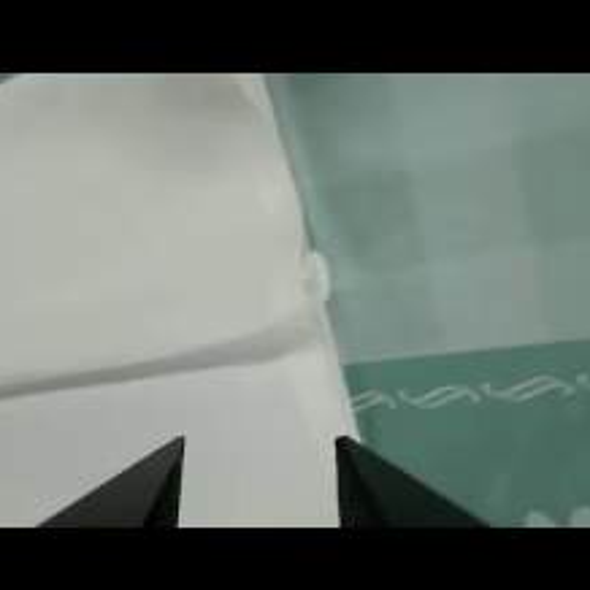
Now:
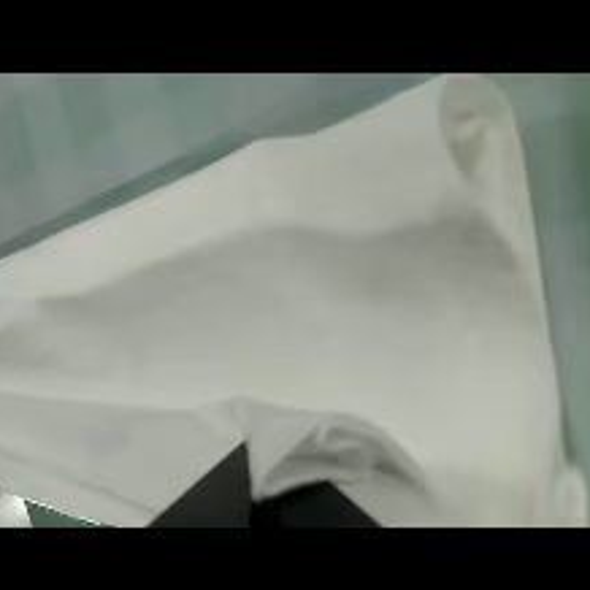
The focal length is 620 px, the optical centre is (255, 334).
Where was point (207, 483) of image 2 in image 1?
on the gripper
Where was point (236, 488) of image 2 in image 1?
on the gripper
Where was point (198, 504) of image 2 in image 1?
on the gripper
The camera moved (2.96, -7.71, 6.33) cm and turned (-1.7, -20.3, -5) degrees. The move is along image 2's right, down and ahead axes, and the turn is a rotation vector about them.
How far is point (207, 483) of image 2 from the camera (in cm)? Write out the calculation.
In image 1: it moves with the camera, so can't triangulate
Estimated depth ≈ 15.4 cm
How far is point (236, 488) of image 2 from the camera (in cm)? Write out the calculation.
In image 1: it moves with the camera, so can't triangulate
Estimated depth ≈ 15.0 cm
